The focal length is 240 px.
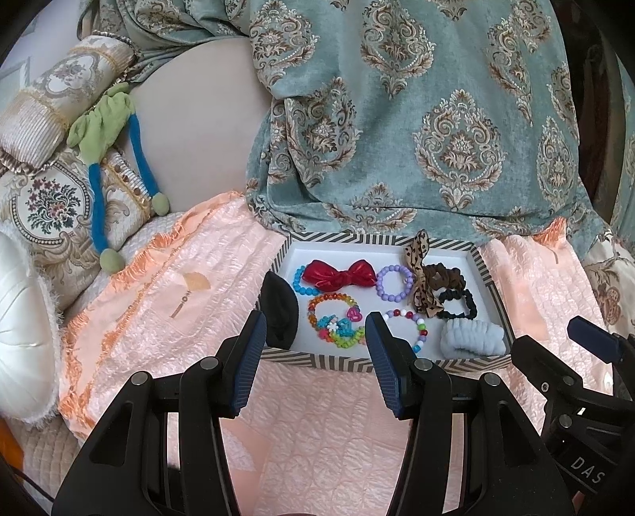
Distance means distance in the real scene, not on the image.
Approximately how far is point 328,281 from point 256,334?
0.814 feet

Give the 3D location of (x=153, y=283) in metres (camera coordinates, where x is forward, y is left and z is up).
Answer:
(0.385, 0.299, -0.043)

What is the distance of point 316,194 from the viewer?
51.6 centimetres

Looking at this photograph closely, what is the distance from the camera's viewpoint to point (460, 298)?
31.4 cm

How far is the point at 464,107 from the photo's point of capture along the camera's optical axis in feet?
1.219

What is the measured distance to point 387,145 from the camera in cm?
44.6

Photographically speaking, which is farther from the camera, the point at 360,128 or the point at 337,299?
the point at 360,128

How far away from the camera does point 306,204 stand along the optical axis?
0.512 meters

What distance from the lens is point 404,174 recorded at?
0.456 meters

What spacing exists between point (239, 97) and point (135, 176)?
1.420ft

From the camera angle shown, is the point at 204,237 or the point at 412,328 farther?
the point at 204,237

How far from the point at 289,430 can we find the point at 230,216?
0.455 metres

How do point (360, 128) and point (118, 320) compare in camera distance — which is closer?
point (118, 320)

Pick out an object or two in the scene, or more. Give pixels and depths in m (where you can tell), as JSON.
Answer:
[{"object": "red bow", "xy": [343, 273], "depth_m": 0.350}, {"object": "rainbow bead bracelet", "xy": [338, 318]}]

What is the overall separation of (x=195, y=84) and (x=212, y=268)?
1.655 feet

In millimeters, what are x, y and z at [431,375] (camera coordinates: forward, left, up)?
(68, -39, -38)

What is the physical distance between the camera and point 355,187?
500mm

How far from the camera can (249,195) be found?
505 mm
